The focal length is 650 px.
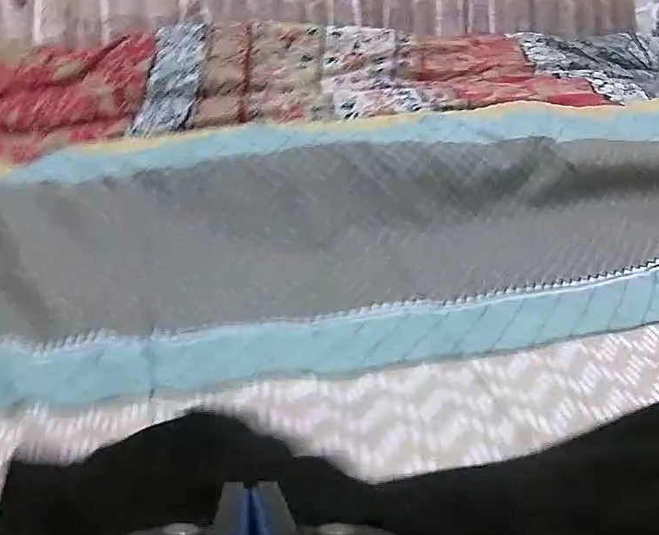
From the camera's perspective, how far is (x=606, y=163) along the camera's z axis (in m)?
0.697

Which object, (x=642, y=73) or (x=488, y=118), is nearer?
(x=488, y=118)

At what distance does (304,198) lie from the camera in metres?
0.655

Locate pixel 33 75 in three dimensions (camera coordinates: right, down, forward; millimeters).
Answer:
(-464, -322, 942)

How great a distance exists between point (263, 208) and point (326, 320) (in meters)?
0.170

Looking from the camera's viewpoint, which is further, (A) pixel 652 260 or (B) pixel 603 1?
(B) pixel 603 1

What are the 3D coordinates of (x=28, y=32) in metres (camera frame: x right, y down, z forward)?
(-0.583, -0.488, 1.146)

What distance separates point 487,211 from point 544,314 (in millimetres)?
184

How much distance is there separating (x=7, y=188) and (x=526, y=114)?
60.1cm

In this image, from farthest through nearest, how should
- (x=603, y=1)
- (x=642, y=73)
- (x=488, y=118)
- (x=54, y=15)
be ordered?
1. (x=603, y=1)
2. (x=54, y=15)
3. (x=642, y=73)
4. (x=488, y=118)

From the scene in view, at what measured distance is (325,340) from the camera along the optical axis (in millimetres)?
499

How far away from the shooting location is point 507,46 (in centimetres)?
114.9

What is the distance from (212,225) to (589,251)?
1.221 ft

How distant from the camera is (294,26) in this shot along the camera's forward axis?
1040mm

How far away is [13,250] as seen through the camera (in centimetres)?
58.3

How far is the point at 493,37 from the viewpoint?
3.806 feet

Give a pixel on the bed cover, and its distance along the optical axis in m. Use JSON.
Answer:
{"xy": [331, 236], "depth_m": 0.641}

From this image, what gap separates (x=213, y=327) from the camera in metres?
0.524

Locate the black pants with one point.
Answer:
(636, 482)
